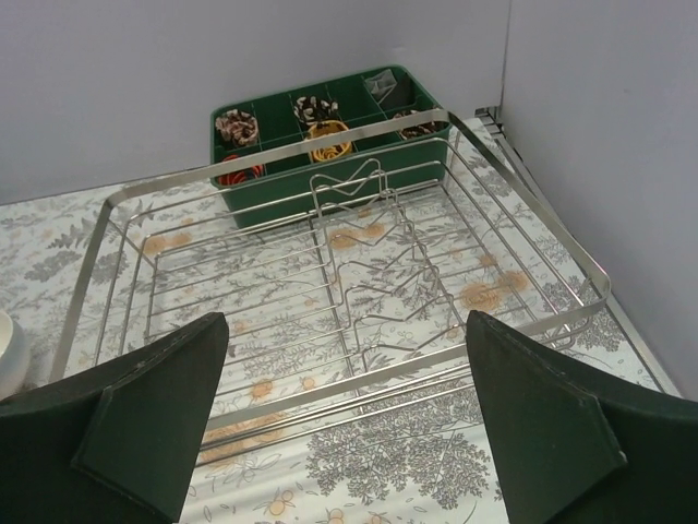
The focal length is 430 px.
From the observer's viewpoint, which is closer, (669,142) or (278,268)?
(669,142)

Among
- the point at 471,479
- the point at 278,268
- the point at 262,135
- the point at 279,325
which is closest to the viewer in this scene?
the point at 471,479

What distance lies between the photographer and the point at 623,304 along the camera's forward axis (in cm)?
44.0

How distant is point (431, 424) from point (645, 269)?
0.256 metres

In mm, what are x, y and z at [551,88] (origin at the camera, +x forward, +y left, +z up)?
(530, -252, 222)

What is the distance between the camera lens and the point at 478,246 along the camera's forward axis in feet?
1.593

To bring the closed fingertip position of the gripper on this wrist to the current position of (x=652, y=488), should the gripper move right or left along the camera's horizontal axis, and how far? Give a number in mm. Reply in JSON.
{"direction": "right", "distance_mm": 44}

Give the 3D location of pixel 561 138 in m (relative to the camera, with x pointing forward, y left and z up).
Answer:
(0.524, -0.261, 0.159)

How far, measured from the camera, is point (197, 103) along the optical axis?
0.652 metres

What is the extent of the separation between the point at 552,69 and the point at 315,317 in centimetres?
41.5

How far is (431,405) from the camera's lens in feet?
1.197

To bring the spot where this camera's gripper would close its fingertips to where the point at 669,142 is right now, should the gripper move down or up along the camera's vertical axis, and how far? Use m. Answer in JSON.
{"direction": "up", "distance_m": 0.123}

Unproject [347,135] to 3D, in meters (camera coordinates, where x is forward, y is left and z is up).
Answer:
(0.486, 0.002, 0.148)

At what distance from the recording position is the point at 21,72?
0.594 metres

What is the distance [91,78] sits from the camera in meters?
0.609

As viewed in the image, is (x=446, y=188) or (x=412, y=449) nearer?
(x=412, y=449)

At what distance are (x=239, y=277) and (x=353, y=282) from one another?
139 millimetres

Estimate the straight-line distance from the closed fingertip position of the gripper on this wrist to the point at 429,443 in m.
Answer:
0.239

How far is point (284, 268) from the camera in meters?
0.509

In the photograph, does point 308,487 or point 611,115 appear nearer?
point 308,487

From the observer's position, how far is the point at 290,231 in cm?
55.2

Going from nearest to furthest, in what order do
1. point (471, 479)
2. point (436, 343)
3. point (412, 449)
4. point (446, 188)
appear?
1. point (471, 479)
2. point (412, 449)
3. point (436, 343)
4. point (446, 188)

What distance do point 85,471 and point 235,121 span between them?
62.1 centimetres

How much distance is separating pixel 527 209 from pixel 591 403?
487mm

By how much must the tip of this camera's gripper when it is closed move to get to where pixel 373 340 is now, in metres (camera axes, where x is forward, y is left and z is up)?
(0.271, -0.025, -0.052)

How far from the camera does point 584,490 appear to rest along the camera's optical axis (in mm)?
74

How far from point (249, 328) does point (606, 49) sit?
1.489 ft
